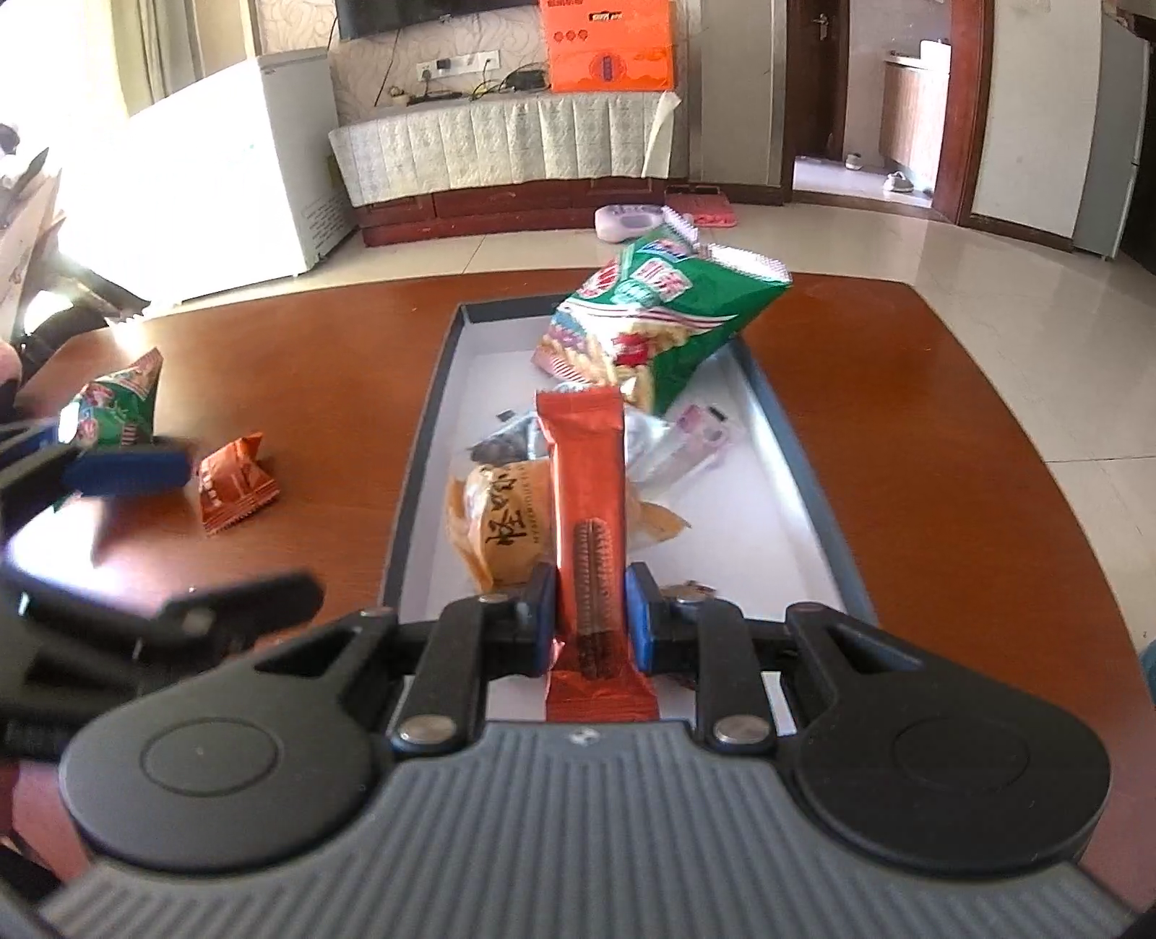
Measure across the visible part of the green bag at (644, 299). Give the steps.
Actual size ≈ 7.7 cm
Edge pixels: (608, 263), (705, 359)
Size in the image = √((705 − 608)² + (359 − 263)²) = 136 px
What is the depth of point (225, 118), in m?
1.254
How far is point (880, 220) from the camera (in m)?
1.872
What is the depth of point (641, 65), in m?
1.367
